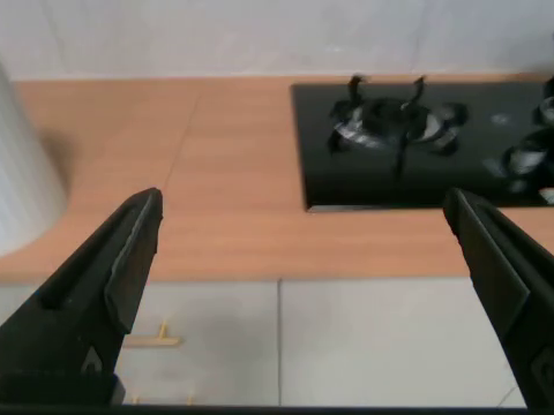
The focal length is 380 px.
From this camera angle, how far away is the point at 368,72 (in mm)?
924

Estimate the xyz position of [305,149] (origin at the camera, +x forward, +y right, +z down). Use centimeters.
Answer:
(63.9, 4.8, -9.9)

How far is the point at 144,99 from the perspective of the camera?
0.77 metres

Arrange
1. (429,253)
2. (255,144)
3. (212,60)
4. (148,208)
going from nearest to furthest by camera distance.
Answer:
1. (148,208)
2. (429,253)
3. (255,144)
4. (212,60)

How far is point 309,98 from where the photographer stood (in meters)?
0.79

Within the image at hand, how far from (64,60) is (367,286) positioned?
0.86 m

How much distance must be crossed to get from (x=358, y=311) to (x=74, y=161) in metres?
0.50

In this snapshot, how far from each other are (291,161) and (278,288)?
21.5cm

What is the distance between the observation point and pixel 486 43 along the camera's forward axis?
89.1 centimetres

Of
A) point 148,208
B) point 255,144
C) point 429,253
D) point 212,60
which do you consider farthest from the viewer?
point 212,60

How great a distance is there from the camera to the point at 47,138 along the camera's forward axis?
25.71 inches

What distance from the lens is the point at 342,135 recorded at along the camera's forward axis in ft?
2.20

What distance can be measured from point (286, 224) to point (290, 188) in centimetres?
7.6

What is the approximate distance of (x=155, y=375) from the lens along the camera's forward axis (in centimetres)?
68.1

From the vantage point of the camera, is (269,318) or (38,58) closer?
(269,318)

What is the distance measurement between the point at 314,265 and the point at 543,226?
0.32 metres

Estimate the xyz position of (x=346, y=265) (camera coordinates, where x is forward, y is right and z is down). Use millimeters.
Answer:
(459, 85, 71)

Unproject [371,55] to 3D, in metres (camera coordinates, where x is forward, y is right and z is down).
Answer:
(0.902, 0.226, -0.366)

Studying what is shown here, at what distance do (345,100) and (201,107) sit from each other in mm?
292

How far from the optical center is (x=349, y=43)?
0.88 meters

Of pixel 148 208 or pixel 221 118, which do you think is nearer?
pixel 148 208

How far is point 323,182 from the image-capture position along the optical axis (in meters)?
0.57
